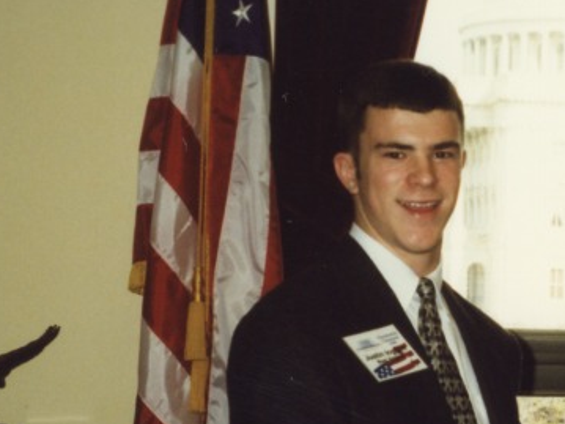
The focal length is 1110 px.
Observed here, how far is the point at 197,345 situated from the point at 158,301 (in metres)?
0.14

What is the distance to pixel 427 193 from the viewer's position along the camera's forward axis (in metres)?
2.01

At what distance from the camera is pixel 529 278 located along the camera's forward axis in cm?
277

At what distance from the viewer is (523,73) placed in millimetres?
2764

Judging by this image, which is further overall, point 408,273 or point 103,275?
point 103,275

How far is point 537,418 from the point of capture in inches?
106

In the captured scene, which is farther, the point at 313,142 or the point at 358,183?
the point at 313,142

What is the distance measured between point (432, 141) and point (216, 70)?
65cm

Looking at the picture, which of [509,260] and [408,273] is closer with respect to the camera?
[408,273]

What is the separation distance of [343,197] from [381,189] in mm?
519

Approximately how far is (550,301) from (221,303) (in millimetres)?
859

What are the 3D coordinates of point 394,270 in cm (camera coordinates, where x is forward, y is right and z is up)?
(199, 20, -11)

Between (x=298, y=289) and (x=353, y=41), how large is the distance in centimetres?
88

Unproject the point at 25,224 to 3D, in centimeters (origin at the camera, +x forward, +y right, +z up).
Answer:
(271, -60, -3)

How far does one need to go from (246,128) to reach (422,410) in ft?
2.98

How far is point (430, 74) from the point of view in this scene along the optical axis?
210 centimetres

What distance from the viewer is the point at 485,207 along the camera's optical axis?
2783mm

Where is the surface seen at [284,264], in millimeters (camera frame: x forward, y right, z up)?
(2543, 5, -119)

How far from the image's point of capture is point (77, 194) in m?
2.72

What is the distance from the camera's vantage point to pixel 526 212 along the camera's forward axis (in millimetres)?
2775

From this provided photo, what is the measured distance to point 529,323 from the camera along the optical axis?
275cm
